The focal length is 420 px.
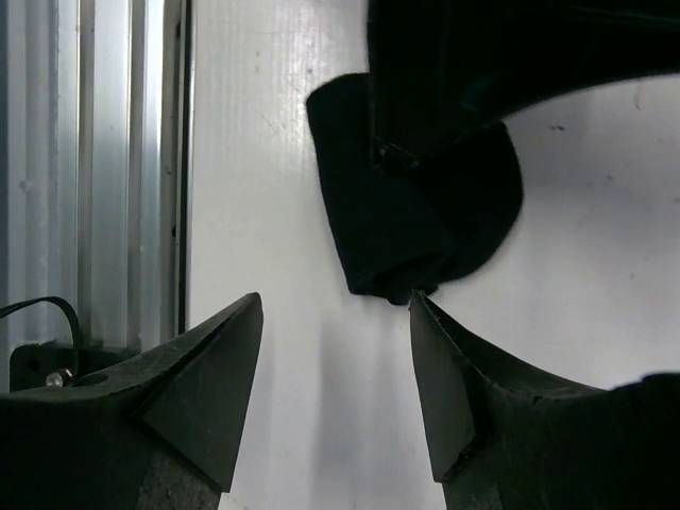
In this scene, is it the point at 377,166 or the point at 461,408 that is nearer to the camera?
the point at 461,408

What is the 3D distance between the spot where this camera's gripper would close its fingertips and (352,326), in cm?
6.4

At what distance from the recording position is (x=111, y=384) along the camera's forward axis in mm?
73

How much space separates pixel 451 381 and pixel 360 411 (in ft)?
0.444

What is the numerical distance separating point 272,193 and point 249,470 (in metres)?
0.146

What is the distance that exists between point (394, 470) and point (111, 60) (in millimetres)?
258

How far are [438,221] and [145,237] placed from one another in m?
0.152

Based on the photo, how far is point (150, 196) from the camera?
8.60 inches

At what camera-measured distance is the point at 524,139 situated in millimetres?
197

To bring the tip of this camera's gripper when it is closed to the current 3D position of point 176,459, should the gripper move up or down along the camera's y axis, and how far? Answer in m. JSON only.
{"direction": "down", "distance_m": 0.021}

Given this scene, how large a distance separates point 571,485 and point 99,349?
0.237 m

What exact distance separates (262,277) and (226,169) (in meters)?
0.059

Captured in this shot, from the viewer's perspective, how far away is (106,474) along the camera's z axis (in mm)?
61

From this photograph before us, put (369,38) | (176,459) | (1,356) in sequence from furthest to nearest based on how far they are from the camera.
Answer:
(1,356)
(369,38)
(176,459)

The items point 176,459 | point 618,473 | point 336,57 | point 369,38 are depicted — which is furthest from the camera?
point 336,57

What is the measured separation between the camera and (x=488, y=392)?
0.067 meters

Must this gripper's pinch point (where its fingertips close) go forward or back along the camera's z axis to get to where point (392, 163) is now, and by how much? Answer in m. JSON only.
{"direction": "forward", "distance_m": 0.024}

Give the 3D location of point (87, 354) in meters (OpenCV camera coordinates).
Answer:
(-0.139, 0.054, 0.220)

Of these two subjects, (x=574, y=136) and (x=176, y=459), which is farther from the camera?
(x=574, y=136)

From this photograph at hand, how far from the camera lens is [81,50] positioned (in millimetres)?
218

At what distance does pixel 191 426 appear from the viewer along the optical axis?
0.280 feet

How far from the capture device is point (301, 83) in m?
0.208

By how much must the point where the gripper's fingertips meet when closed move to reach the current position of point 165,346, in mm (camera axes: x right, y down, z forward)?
(-37, 4, -52)

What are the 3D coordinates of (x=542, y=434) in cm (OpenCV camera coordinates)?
(2.3, 2.1, 4.9)

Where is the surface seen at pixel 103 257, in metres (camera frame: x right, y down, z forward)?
(-0.131, 0.003, 0.222)

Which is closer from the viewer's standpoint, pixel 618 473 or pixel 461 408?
pixel 618 473

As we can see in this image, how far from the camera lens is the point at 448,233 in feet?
0.588
